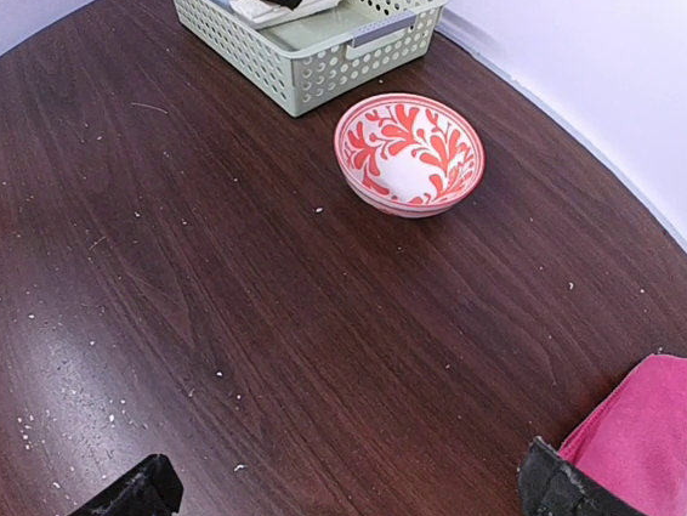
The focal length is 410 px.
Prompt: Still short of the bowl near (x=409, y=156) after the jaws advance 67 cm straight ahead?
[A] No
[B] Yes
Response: [A]

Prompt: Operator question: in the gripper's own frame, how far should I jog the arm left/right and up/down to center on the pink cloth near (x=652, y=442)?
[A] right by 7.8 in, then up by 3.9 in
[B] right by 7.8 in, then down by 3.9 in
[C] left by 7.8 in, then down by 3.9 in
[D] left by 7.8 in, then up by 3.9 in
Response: [B]

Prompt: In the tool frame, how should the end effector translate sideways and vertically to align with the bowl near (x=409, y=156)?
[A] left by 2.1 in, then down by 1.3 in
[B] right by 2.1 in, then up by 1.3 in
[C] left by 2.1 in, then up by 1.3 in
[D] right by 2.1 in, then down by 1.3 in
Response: [B]

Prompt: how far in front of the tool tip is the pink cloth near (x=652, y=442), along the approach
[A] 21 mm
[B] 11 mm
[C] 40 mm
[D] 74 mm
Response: [D]

